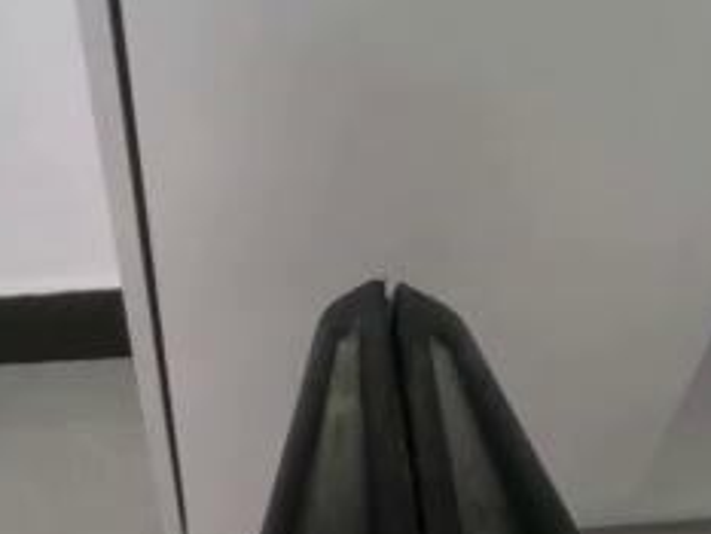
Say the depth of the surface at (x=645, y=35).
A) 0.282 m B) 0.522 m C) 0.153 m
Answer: A) 0.282 m
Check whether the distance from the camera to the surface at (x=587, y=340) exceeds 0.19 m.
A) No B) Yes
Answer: B) Yes
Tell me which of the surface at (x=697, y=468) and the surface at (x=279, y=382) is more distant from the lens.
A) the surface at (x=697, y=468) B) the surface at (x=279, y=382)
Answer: A) the surface at (x=697, y=468)
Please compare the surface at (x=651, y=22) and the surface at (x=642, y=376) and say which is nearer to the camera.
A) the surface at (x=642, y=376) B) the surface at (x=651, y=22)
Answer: B) the surface at (x=651, y=22)
